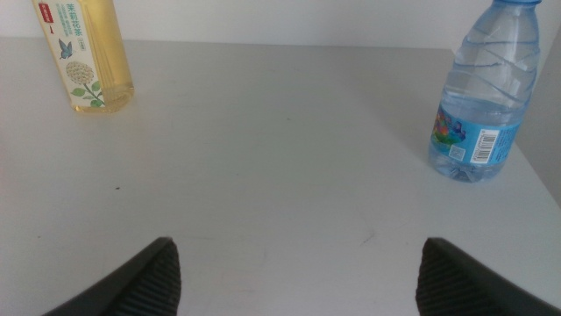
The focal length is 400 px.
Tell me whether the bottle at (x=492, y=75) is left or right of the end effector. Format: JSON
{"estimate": "right"}
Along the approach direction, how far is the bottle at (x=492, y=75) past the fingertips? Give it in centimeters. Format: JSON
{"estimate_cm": 19.7}
